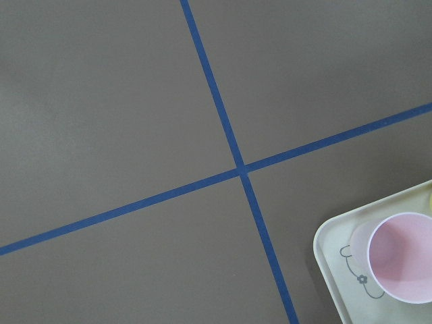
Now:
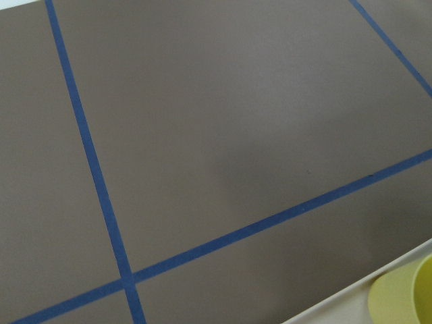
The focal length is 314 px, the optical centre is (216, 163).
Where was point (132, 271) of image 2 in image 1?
[244, 163]
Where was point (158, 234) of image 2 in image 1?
[264, 138]
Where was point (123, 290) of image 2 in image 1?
[238, 176]
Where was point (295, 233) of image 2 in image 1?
[376, 142]
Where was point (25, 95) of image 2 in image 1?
[148, 17]
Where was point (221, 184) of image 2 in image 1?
[316, 99]
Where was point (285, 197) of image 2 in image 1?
[370, 112]
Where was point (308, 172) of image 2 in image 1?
[394, 91]
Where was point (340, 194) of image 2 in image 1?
[420, 112]
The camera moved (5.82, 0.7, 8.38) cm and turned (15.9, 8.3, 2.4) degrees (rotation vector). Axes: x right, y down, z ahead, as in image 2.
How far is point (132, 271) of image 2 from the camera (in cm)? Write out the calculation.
Match in image 1: (244, 163)
Lens distortion: small
Without the rotation = (244, 163) rotated by (-15.9, -8.3, -2.4) degrees = (200, 252)
Disparity in x = 200 - 132 = 68 px
Pixels from centre = 200 - 216 = -16 px
Depth = (focal length * move right - pixels from centre * move ahead) / disparity = (314 * 5.82 - (-16) * 8.38) / 68 = (1827.48 - (-134.08)) / 68 = 1961.56 / 68 = 28.8 cm
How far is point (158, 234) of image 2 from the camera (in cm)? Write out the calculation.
Match in image 1: (264, 138)
Lens distortion: small
Without the rotation = (264, 138) rotated by (-15.9, -8.3, -2.4) degrees = (219, 225)
Disparity in x = 219 - 158 = 61 px
Pixels from centre = 219 - 216 = 3 px
Depth = (focal length * move right - pixels from centre * move ahead) / disparity = (314 * 5.82 - 3 * 8.38) / 61 = (1827.48 - 25.14) / 61 = 1802.34 / 61 = 29.5 cm
